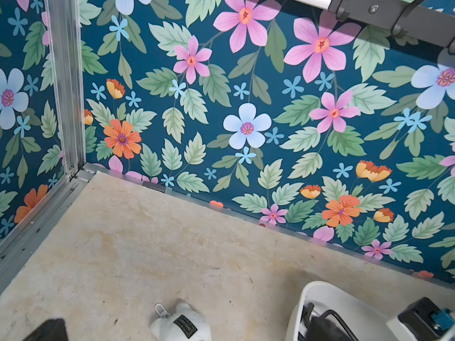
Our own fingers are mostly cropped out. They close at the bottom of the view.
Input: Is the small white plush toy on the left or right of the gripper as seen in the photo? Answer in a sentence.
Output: From the hand's current position, the small white plush toy is to the left.
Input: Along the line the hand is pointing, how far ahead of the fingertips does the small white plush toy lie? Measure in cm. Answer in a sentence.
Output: Counting only the direction the gripper points, the small white plush toy is ahead of the jaw tips by 16.0 cm.
